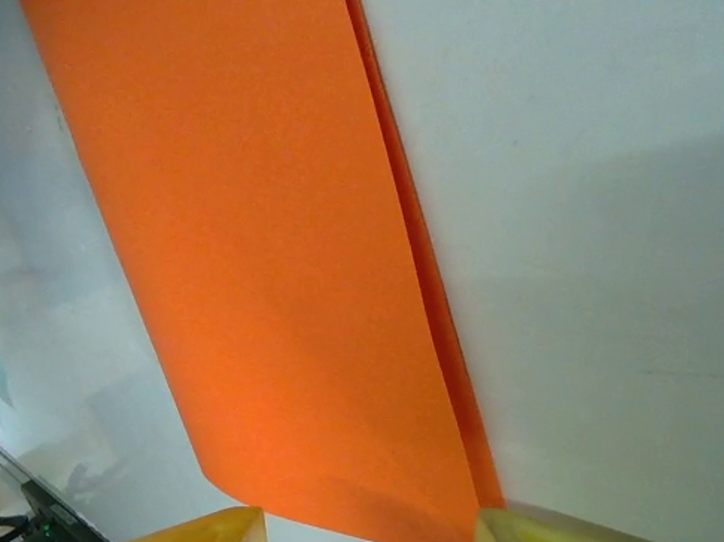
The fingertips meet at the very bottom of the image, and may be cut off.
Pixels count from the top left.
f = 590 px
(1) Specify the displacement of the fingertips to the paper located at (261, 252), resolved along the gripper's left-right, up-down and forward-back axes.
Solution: Go 2.1 centimetres to the left, 3.4 centimetres up and 3.8 centimetres forward.
